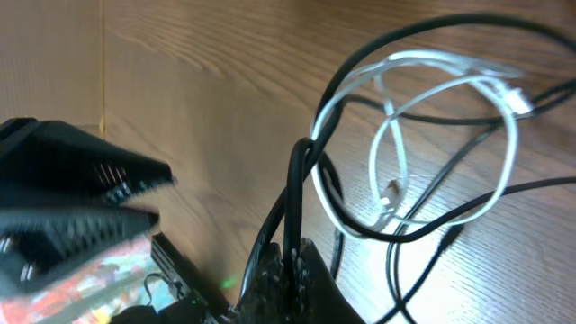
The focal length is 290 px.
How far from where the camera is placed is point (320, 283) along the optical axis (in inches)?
2.60

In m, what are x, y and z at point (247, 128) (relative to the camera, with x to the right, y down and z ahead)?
(-0.054, -0.045, 0.411)

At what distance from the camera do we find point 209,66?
1.473 feet

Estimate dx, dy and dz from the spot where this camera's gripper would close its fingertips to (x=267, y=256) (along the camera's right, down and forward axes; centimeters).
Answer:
(-0.5, -0.8, -1.5)

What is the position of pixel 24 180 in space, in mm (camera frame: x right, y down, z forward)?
(-144, 11, 160)

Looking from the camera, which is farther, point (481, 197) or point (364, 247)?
point (364, 247)

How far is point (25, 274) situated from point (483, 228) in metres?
0.305

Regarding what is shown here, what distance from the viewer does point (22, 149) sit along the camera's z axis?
0.528ft

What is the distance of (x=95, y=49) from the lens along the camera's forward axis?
0.734 meters

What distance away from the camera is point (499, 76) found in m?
0.213

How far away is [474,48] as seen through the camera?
0.221 m

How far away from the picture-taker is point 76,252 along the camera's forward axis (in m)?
0.153

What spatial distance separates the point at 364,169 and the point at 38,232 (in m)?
0.256

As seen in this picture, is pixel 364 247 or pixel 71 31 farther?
pixel 71 31

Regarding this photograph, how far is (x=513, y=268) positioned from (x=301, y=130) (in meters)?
0.233

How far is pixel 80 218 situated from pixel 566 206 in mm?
299

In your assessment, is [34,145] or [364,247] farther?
[364,247]

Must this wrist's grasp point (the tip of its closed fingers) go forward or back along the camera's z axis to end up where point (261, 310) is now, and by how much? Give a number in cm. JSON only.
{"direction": "back", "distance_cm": 3.5}

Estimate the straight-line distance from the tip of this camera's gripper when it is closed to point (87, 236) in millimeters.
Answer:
115

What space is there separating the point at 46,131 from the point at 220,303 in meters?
0.441

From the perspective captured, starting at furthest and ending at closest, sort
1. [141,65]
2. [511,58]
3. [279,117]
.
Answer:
[141,65] → [279,117] → [511,58]

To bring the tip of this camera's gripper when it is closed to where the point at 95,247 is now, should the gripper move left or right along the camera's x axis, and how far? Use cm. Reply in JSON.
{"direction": "left", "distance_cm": 10.0}

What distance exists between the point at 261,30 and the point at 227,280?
0.402 metres

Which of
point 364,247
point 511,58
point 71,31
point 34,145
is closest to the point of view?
point 34,145

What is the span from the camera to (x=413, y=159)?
10.37 inches

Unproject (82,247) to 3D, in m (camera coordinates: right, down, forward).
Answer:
(-0.107, 0.046, 0.152)

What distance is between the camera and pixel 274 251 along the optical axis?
0.085 meters
